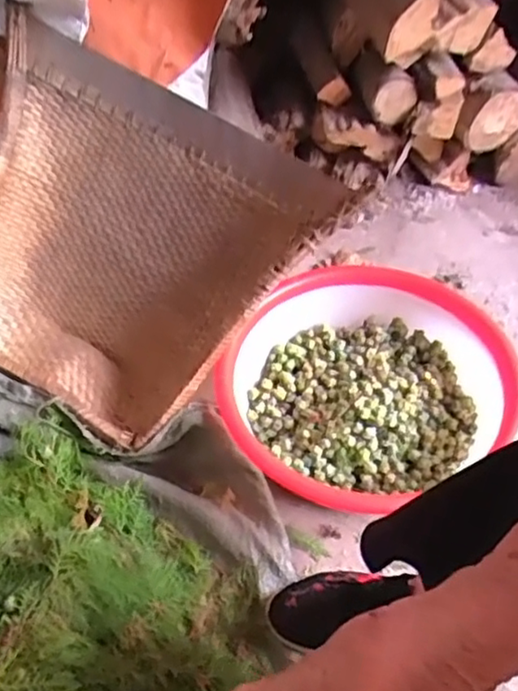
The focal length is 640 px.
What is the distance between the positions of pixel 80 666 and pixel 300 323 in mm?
519

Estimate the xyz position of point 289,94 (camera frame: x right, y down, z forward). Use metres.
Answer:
(0.054, -0.454, 1.212)

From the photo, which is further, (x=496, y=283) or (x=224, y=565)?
(x=496, y=283)

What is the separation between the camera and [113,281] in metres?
0.911

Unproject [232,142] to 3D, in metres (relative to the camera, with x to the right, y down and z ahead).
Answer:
(-0.033, -0.248, 0.813)

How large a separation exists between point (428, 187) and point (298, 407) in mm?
554

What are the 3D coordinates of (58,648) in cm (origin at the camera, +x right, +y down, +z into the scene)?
(-20.1, 30.3, 61.9)

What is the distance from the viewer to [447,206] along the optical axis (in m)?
1.133

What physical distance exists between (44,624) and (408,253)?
0.779 m

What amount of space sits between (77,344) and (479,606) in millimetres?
752

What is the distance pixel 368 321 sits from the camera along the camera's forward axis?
907 millimetres

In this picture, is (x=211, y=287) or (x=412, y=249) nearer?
(x=211, y=287)

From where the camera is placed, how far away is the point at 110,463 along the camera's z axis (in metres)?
0.785

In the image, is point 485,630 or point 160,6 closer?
point 485,630

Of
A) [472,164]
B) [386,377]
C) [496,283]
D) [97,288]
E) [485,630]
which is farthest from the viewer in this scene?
[472,164]

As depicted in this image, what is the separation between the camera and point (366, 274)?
89.3 centimetres

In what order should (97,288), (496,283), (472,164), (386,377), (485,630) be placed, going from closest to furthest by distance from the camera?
(485,630) → (386,377) → (97,288) → (496,283) → (472,164)

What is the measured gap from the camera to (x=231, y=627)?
2.252ft

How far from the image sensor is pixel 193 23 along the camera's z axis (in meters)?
0.890

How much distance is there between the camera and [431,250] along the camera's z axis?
3.498ft

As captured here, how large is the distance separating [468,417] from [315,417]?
0.194m

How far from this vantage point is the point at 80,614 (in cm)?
63.9

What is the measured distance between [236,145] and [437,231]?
1.417ft
